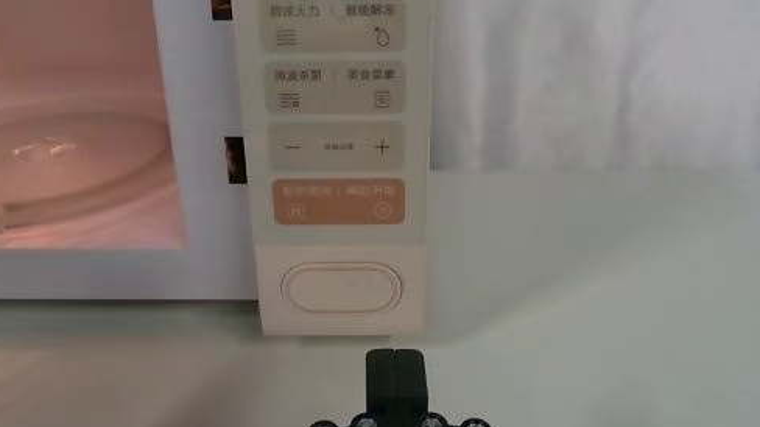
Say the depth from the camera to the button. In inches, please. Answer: 11.4
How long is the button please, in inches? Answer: 2.2
